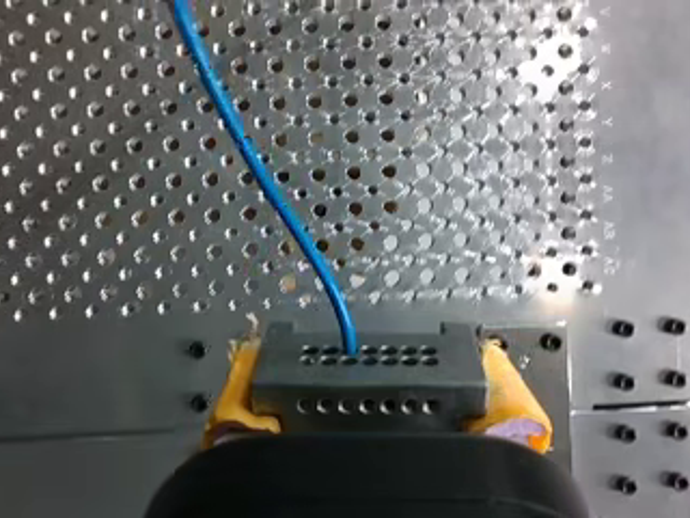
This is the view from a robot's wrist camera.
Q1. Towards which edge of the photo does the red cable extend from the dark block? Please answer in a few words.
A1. The cable is blue; it extends towards the top.

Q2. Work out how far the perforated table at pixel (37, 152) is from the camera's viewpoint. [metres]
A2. 0.365 m

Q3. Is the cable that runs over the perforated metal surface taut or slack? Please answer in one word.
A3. Slack

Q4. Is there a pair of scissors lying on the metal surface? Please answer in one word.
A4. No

